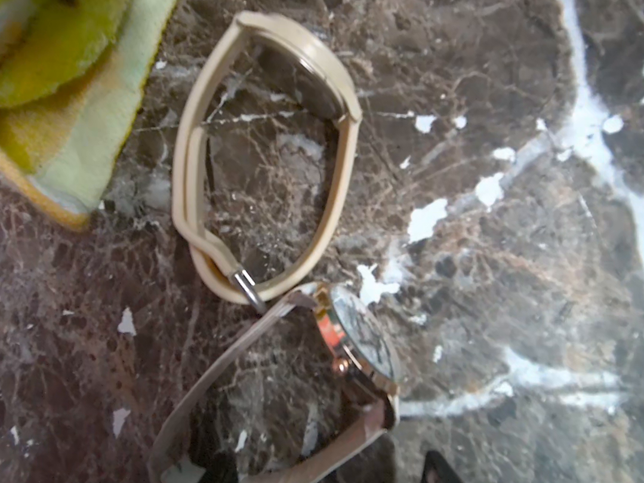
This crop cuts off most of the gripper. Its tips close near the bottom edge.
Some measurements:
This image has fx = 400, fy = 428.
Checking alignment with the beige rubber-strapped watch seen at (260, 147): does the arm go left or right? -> Left
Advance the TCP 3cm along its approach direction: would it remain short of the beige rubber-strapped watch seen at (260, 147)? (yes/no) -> Yes
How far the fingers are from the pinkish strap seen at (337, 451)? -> 0.6in
